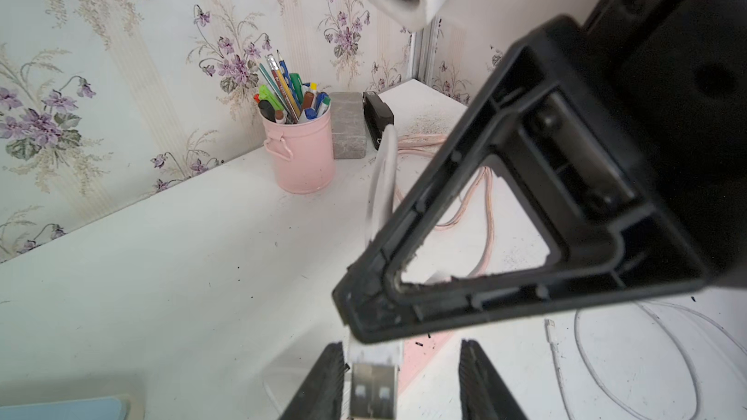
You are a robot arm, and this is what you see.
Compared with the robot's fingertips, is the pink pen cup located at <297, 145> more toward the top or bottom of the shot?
top
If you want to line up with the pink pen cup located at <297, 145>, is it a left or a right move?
left
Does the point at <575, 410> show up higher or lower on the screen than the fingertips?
lower
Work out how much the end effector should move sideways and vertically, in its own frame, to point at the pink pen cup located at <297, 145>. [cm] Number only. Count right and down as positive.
-14.2, 5.8
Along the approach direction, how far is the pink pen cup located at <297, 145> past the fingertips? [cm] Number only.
32.5
